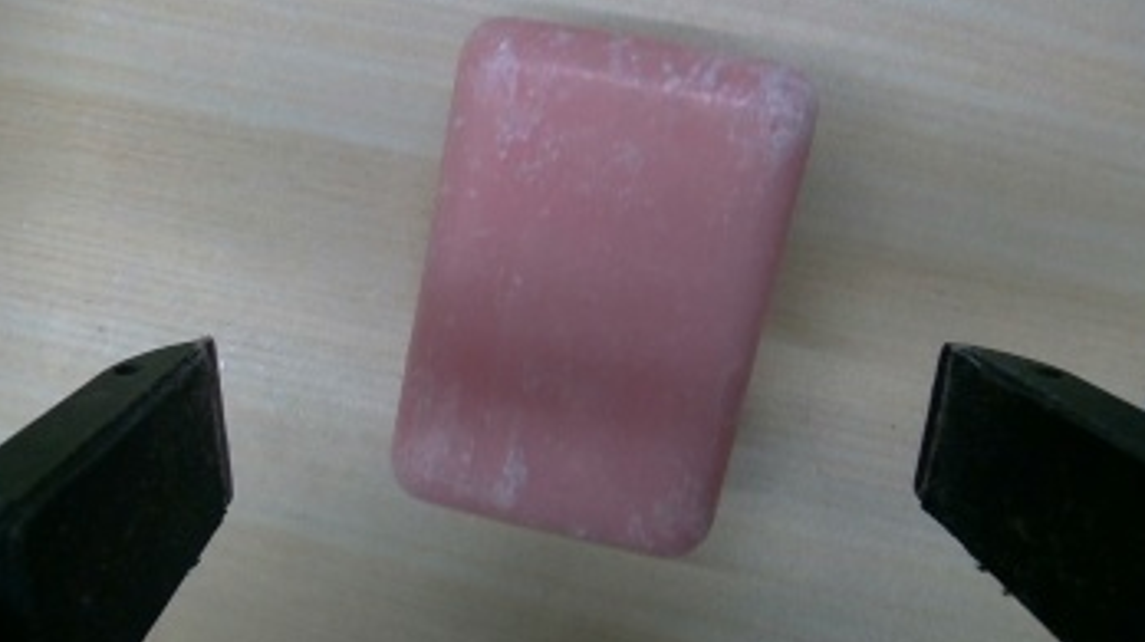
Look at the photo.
<question>For a two-finger grasp, how wide is the pink soap bar?
A) 14 millimetres B) 26 millimetres C) 49 millimetres D) 7 millimetres</question>
<answer>C</answer>
<question>Checking: how far is the pink soap bar from my camera right now?
A) 245 millimetres B) 99 millimetres C) 63 millimetres D) 156 millimetres</question>
<answer>B</answer>
<question>What's the end-to-end length of the pink soap bar?
A) 147 millimetres B) 73 millimetres C) 104 millimetres D) 51 millimetres</question>
<answer>B</answer>
